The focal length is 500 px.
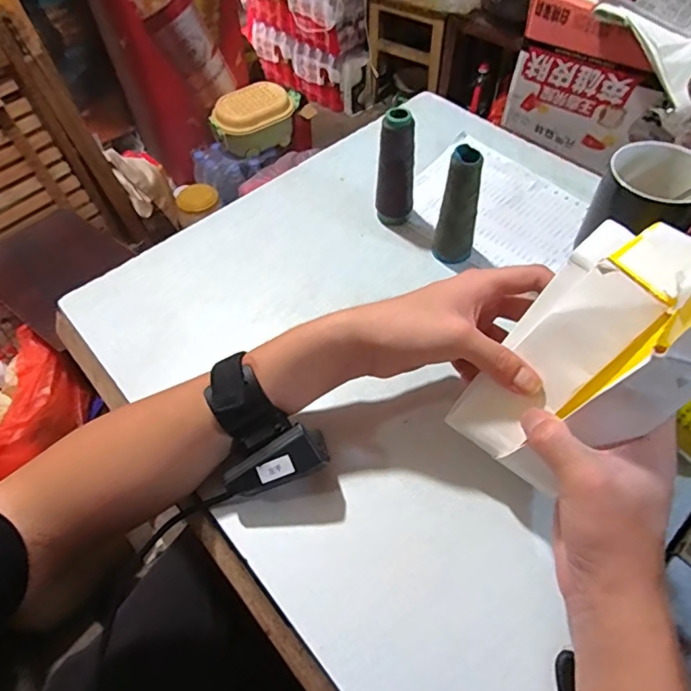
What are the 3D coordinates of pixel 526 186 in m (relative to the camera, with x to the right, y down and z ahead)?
(0.197, -0.173, 0.542)

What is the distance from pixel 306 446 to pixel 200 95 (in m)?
1.429

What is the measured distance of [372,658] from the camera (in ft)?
0.982

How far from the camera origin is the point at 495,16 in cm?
165.4

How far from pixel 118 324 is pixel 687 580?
478 millimetres

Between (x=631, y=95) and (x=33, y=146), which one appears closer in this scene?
(x=631, y=95)

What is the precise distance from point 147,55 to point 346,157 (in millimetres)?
1091

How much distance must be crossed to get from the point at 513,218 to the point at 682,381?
1.029 feet

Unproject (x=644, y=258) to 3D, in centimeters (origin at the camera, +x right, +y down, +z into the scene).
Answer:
(17.0, -4.9, 28.3)

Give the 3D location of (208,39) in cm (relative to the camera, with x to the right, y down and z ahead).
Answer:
(-37.6, -83.9, 136.5)

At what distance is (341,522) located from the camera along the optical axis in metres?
0.344

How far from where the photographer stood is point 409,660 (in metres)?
0.297

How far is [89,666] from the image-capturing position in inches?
18.85

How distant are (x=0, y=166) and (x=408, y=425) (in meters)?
1.136

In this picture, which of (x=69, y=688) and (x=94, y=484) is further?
(x=69, y=688)

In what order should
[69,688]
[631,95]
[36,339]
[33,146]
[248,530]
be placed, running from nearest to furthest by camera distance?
[248,530], [69,688], [631,95], [36,339], [33,146]

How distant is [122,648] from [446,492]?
0.365 meters

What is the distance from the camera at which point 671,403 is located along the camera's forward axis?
0.254 m

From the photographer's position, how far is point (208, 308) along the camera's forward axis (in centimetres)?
46.1

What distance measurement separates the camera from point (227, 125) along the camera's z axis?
4.656ft

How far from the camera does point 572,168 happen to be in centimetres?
56.2

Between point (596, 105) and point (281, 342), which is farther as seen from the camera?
point (596, 105)

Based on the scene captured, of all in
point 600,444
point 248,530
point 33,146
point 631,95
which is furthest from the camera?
point 33,146
